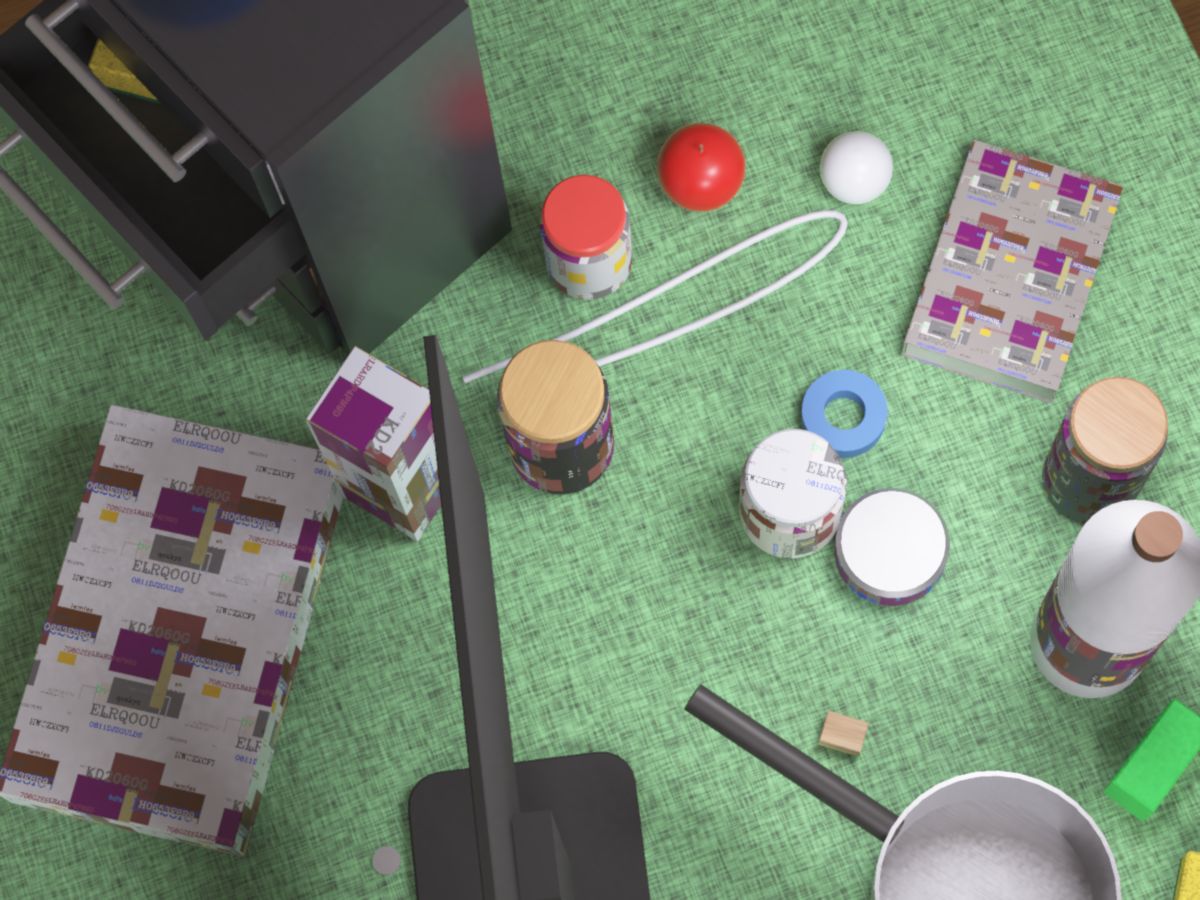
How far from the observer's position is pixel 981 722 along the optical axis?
1917mm

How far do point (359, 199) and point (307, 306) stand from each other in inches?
6.02

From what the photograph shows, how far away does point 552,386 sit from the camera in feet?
6.085

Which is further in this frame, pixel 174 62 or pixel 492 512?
pixel 492 512

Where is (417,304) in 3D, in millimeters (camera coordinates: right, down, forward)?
(-143, -114, 2014)

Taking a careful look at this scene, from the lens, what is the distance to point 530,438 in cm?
185.6

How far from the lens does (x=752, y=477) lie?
6.156ft

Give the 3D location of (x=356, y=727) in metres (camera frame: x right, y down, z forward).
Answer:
(-0.183, 0.208, 1.934)

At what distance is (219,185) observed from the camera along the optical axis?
1.844m

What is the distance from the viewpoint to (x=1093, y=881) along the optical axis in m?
1.861

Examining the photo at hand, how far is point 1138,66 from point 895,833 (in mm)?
671

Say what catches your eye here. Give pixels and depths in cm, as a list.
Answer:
- ball (856, 167): 199.0 cm

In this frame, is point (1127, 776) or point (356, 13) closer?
point (356, 13)

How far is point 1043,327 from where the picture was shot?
6.462 ft

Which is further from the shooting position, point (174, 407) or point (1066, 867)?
point (174, 407)

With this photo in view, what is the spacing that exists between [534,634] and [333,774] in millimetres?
183

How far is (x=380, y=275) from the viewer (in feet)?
6.270

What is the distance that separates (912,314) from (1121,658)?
357 mm
